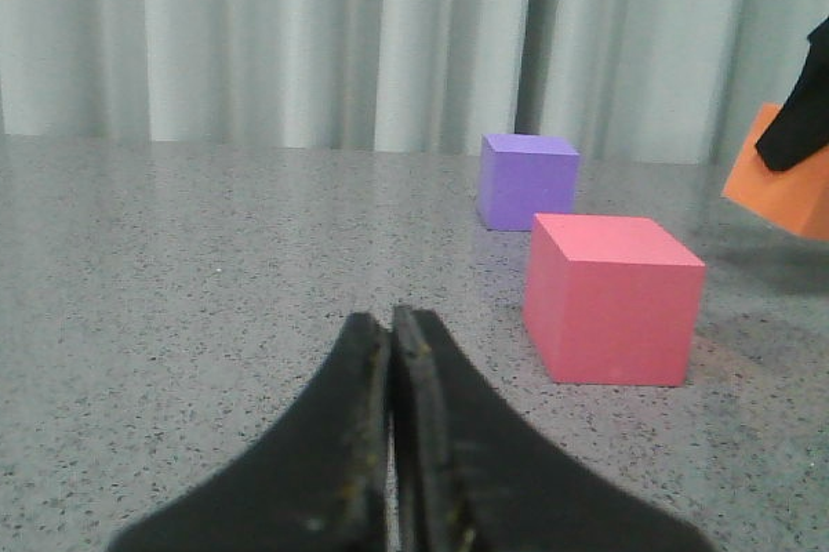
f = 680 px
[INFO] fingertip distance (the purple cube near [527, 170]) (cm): 37.9
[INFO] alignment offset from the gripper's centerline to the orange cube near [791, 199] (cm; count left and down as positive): (-23.0, 6.0)
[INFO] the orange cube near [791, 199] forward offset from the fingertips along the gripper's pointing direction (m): 0.261
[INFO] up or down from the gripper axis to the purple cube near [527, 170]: down
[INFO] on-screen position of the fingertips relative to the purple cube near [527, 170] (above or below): below
